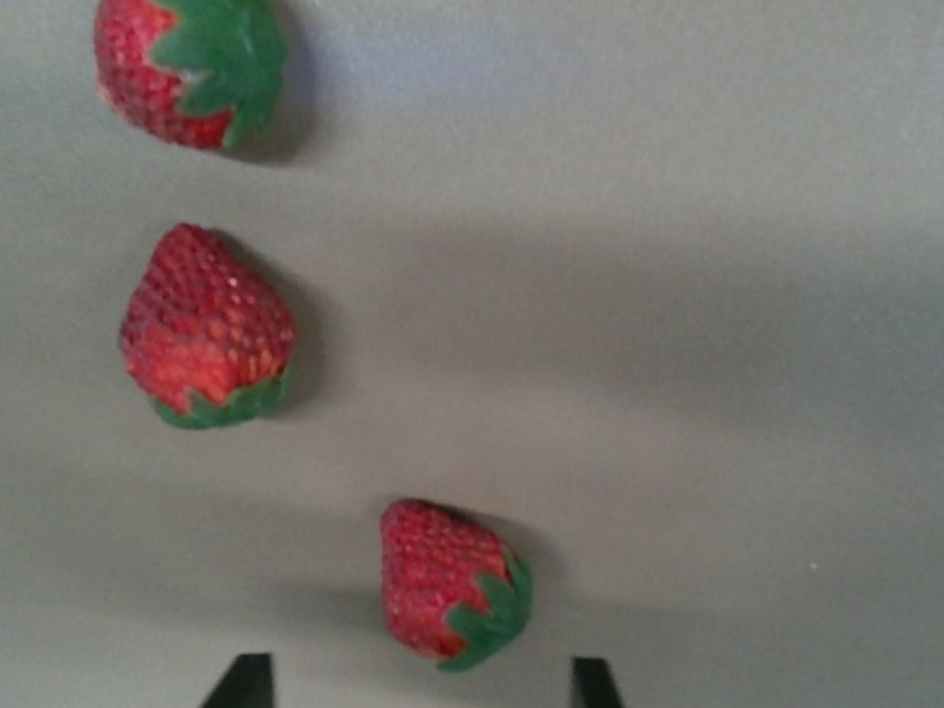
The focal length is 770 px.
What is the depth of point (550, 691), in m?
0.193
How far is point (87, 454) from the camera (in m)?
0.178
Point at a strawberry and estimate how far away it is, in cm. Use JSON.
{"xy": [190, 42], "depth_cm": 12.0}
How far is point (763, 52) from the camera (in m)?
0.136
